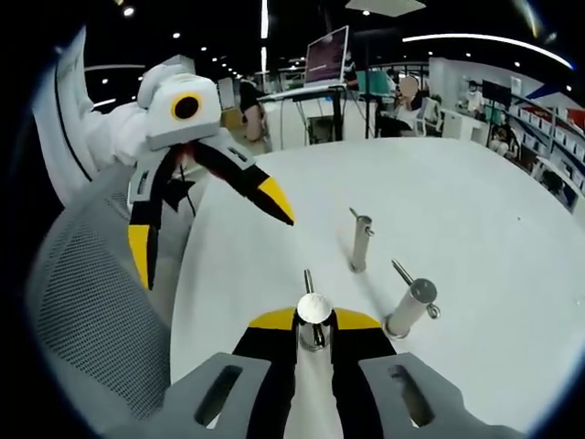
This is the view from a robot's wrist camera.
depth from camera for the spot at column 338, row 59
Use a full sentence.
Seen from the camera, the spot at column 338, row 59 lies at a depth of 47.6 cm.
How far is the spot at column 433, row 270 from the spot at column 378, row 82? Use a full sentence.
distance from the spot at column 433, row 270 to the spot at column 378, row 82 is roughly 178.6 cm
whats closer to the camera the spot at column 188, row 258 or the spot at column 378, row 82
Use a full sentence.
Comparing the spot at column 188, row 258 and the spot at column 378, row 82, the smaller distance from the camera belongs to the spot at column 188, row 258.
Which of the spot at column 345, row 144 and the spot at column 433, row 270 is the camera farther from? Use a full sentence.
In this photo, of the spot at column 345, row 144 and the spot at column 433, row 270, the more distant one is the spot at column 345, row 144.
What's the camera's distance to the spot at column 196, row 256? Use a full sentence.
From the lens, the spot at column 196, row 256 is about 22.8 cm away.
What's the range from the camera to the spot at column 282, row 326? Use a full sentence.
The scene depth at the spot at column 282, row 326 is 8.7 cm.
Find the distance between the spot at column 338, row 59 and the spot at column 188, row 258. Use a full sentence.
As the crow flies, the spot at column 338, row 59 to the spot at column 188, row 258 is 70.7 cm.
